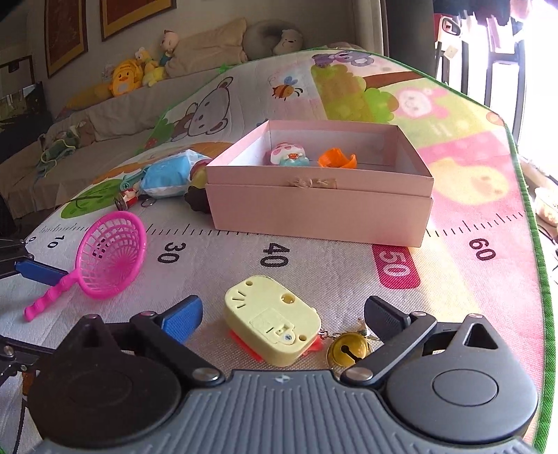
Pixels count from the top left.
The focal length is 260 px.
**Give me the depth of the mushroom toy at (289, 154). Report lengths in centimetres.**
34.7

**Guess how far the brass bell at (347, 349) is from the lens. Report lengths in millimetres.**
137

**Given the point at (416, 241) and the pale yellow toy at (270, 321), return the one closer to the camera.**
pale yellow toy at (270, 321)

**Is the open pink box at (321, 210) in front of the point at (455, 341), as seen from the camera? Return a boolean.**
False

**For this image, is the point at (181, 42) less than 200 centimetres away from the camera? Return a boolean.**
True

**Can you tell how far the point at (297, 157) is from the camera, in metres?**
0.340

